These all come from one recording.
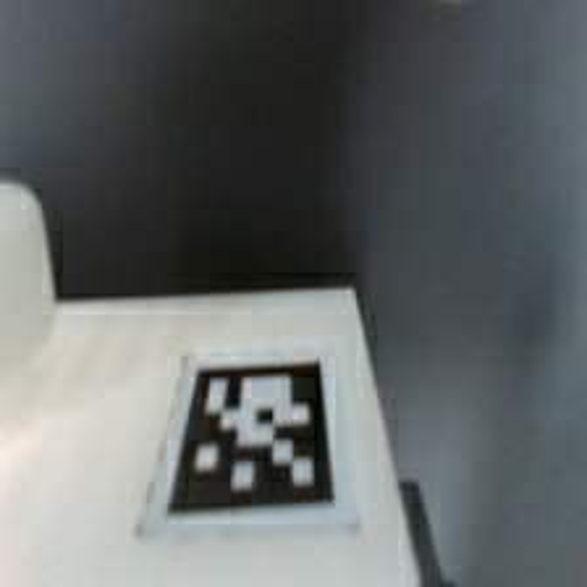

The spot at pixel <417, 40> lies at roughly 3.3 in from the camera.
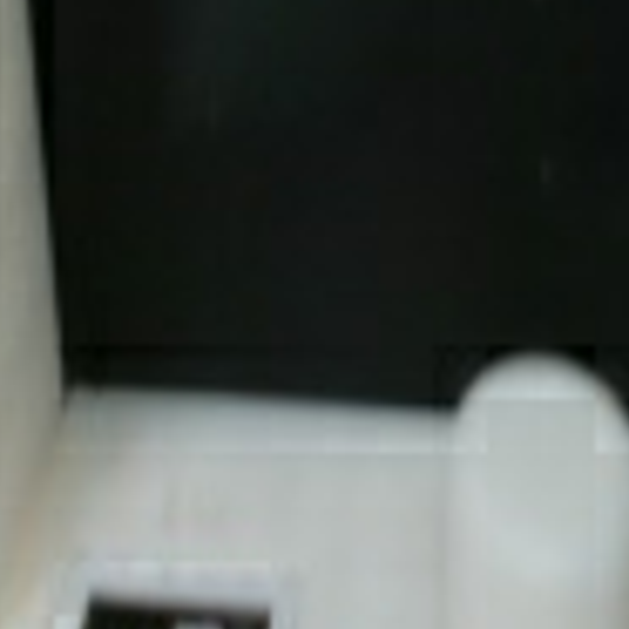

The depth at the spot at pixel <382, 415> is 5.2 in.
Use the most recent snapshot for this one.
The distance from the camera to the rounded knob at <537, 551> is 3.9 in.
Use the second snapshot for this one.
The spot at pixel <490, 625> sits 4.1 in from the camera.
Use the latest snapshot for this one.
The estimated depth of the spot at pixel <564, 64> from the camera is 4.5 in.
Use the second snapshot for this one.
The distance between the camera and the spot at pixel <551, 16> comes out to 4.5 in.
